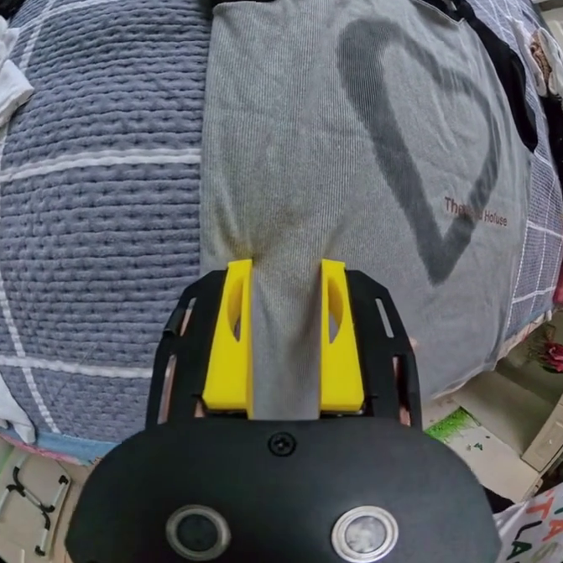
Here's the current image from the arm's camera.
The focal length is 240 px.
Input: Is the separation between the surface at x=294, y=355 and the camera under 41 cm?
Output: yep
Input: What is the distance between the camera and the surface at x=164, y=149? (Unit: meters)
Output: 0.154 m
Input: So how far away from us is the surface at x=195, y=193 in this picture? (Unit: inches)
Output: 6.8 in
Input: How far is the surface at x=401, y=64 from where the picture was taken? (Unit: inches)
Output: 7.2 in
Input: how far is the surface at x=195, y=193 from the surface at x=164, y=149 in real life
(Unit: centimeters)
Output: 4.5 cm
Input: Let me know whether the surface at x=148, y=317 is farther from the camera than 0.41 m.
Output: nope
